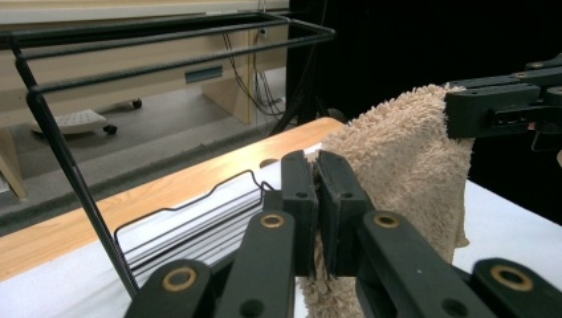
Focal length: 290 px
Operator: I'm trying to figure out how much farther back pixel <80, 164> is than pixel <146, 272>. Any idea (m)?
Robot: roughly 1.085 m
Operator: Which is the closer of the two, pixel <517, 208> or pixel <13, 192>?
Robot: pixel <517, 208>
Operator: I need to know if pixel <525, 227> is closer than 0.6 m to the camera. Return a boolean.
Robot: true
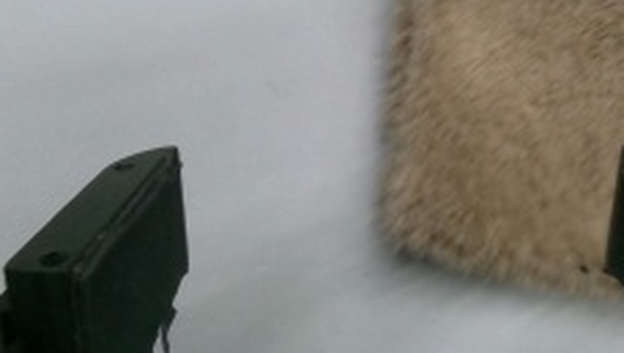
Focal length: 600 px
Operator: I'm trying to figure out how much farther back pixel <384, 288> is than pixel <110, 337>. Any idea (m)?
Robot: roughly 0.081 m
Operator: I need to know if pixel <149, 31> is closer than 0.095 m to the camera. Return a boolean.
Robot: false
